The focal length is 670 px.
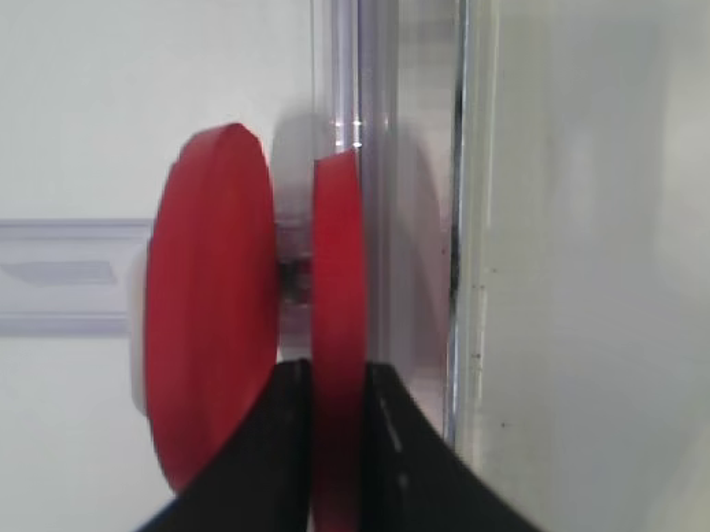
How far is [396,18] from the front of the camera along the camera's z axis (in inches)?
6.75

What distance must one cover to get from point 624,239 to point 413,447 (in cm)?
11.7

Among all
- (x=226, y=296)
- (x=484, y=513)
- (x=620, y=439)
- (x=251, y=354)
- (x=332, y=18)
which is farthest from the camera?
(x=620, y=439)

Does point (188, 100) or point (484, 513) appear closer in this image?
point (484, 513)

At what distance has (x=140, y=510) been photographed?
0.693 feet

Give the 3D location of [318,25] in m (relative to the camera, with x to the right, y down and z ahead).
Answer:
(-0.010, -0.063, 0.173)

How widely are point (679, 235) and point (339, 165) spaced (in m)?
0.105

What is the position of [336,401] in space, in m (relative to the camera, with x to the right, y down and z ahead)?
(-0.003, 0.021, 0.106)

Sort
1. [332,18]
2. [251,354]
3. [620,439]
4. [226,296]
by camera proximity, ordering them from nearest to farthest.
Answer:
[226,296]
[251,354]
[332,18]
[620,439]

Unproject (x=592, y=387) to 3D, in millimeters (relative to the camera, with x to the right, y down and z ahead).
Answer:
(66, 34, 193)

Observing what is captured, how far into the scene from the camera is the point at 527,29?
170 millimetres

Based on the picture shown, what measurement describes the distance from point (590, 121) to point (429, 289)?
6.1cm

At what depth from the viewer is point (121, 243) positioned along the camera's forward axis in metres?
0.190

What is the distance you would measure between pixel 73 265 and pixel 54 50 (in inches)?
2.37

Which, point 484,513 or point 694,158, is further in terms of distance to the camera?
point 694,158

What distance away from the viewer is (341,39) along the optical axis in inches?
6.84

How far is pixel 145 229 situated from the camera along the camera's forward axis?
18.9 centimetres

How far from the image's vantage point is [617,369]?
0.191m

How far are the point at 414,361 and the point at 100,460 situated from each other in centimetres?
10.1

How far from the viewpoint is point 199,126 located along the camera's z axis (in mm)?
182

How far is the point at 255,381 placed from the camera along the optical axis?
0.156 meters

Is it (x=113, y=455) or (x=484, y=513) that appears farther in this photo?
(x=113, y=455)

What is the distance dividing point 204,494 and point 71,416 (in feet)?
0.480
